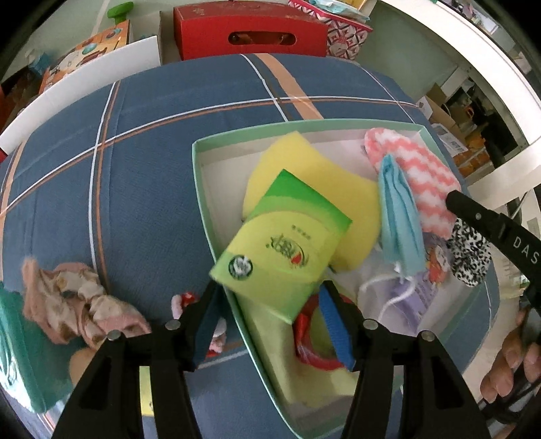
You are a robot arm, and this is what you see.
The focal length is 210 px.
Q: Pixel column 310, row 233 or the blue plaid bedspread at column 142, row 162: which one is nearer the camera? Tell me briefly.
A: Should be pixel column 310, row 233.
Q: Tell me if pixel column 309, row 252 is beyond 2 inches from the camera. (Y/N)
A: Y
Q: How far into the scene is the green tissue pack at column 280, row 243, counting from the camera, in inches? Tell me briefly.
A: I'd estimate 3.7 inches.
Q: Could you check which is nearer to the camera, pixel column 333, row 103 or the yellow sponge at column 321, row 168? Tell me briefly.
A: the yellow sponge at column 321, row 168
Q: Can you tell if the mint-edged box at column 198, row 188 is more than 2 inches away from the camera? (Y/N)
A: Y
